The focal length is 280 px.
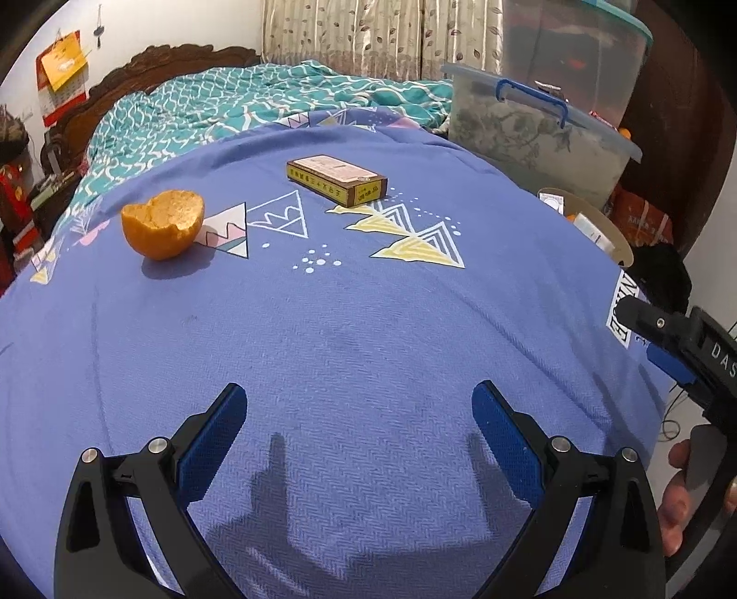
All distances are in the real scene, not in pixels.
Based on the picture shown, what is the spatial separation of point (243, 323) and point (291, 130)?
0.413 m

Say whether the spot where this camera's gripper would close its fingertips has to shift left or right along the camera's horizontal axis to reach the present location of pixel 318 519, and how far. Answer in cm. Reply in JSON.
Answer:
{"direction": "left", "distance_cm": 2.1}

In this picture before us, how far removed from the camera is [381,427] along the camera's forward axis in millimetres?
142

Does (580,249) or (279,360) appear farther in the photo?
(580,249)

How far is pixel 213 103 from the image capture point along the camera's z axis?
39.60 inches

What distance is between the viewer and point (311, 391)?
0.501 feet

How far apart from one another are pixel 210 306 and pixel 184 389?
0.067 m

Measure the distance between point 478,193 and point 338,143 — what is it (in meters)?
0.253

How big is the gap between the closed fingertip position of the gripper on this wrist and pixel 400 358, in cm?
4.6

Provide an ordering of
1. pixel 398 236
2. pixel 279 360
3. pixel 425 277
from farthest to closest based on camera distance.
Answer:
1. pixel 398 236
2. pixel 425 277
3. pixel 279 360

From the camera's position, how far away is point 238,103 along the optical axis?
87.6 centimetres

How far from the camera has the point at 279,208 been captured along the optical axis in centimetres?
27.8

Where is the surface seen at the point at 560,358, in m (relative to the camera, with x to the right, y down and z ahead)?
(0.147, 0.036, 0.170)

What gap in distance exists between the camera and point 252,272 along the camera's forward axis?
0.698ft

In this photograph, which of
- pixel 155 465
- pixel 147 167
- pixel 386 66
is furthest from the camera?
pixel 386 66

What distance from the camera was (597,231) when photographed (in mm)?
335

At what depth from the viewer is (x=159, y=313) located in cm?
18.0

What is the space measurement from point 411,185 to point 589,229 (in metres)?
0.328

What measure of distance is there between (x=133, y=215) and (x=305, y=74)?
1487 mm

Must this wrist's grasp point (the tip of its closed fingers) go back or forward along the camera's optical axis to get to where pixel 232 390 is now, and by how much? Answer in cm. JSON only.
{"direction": "back", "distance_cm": 2.9}

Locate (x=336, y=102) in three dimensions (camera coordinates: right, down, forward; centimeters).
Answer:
(-7.5, -62.0, 67.9)

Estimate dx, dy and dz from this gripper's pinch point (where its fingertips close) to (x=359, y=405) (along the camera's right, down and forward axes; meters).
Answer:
(-0.001, 0.017, 0.018)

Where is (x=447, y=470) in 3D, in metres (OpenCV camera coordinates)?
(0.045, 0.084, 0.126)

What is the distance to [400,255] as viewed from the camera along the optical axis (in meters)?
0.231

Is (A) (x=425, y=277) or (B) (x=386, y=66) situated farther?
(B) (x=386, y=66)

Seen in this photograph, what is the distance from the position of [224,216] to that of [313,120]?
1.175 feet

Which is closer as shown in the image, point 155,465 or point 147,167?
point 155,465
